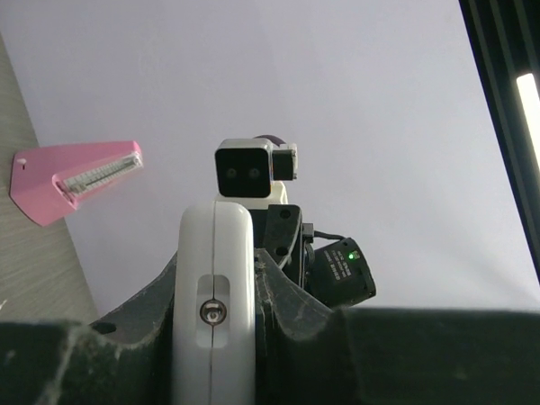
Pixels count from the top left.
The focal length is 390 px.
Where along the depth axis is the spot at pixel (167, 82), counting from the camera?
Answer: Approximately 78.5 cm.
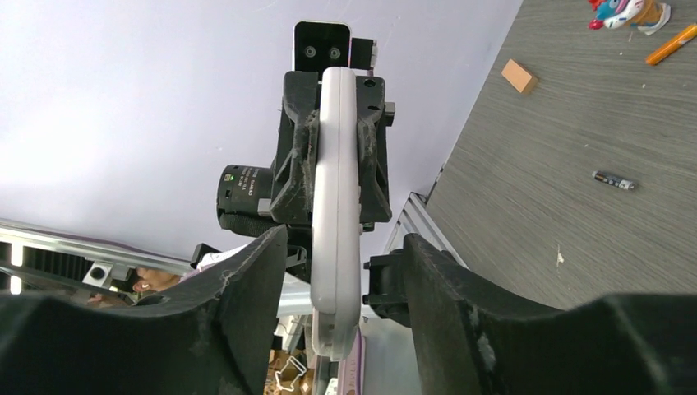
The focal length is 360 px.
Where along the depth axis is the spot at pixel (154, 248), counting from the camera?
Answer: Approximately 74.8 cm.
